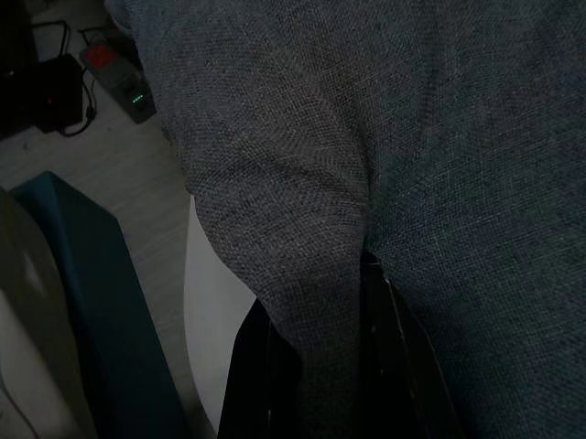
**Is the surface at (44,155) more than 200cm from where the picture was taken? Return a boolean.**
False

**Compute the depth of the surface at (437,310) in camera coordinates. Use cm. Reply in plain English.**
The surface at (437,310) sits about 9cm away.

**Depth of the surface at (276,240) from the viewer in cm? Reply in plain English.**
It's roughly 7cm from the lens.

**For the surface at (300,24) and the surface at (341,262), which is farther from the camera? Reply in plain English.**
The surface at (300,24).

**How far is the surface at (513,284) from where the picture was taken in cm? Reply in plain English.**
Looks like 9cm.

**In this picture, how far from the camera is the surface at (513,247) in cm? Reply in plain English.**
9cm.

